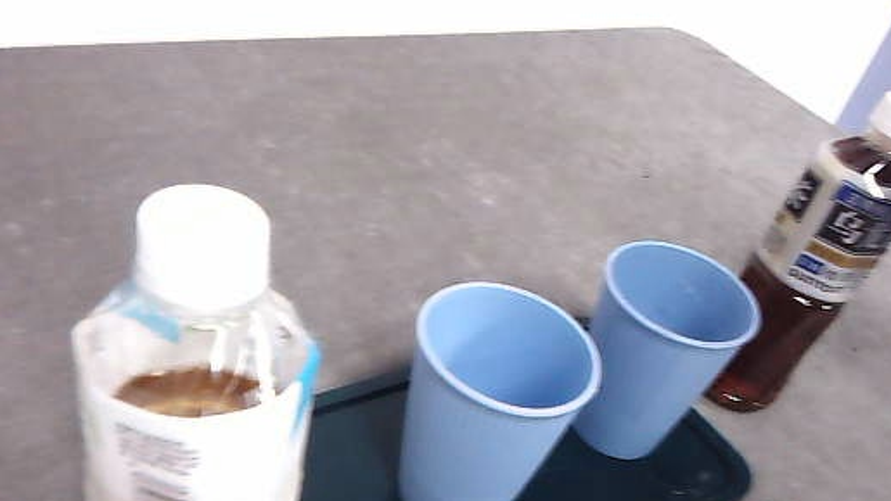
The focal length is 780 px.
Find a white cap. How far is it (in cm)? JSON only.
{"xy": [201, 258], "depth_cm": 18.5}
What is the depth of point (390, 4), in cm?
79.9
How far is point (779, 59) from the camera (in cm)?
134.3
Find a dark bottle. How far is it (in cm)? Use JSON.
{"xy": [846, 206], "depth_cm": 40.0}
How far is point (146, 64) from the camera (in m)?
0.65
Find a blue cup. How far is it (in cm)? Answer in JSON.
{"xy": [506, 370], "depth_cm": 39.5}
